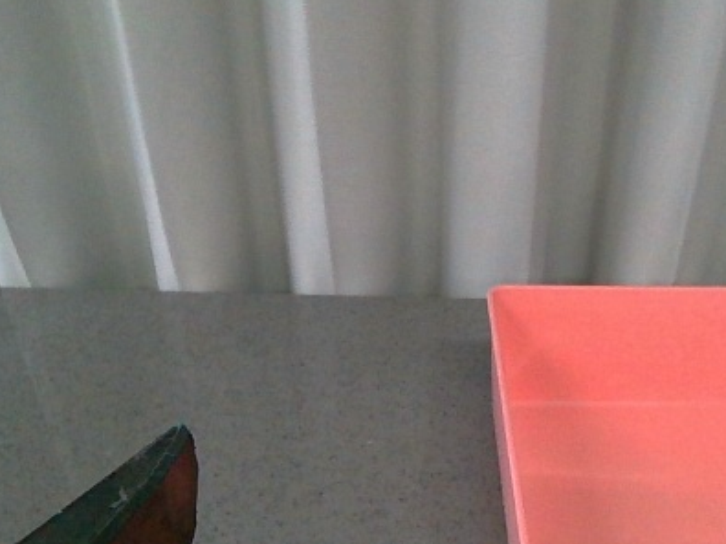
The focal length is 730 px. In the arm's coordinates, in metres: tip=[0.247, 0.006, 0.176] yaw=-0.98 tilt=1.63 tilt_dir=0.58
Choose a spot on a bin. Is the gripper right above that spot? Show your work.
Bin: at (666, 480)
Where the gripper would land: below the image
Gap right in the image ~ 0.148 m
Gap up in the image ~ 0.302 m
Image right, in the arm's axes = (cos(yaw), sin(yaw)) = (cos(-0.98), sin(-0.98)) = (0.557, -0.830)
Image up, in the arm's axes = (-sin(yaw), cos(yaw)) = (0.830, 0.557)
Move = gap right * image right + gap up * image up = 0.148 * (0.557, -0.830) + 0.302 * (0.830, 0.557) = (0.333, 0.045) m
New position = tip + move = (0.247, 0.006) + (0.333, 0.045) = (0.580, 0.051) m
Length of the move = sqrt(0.333**2 + 0.045**2) = 0.336 m
Lined up (within 0.02 m)? 0.336 >= 0.02, so no
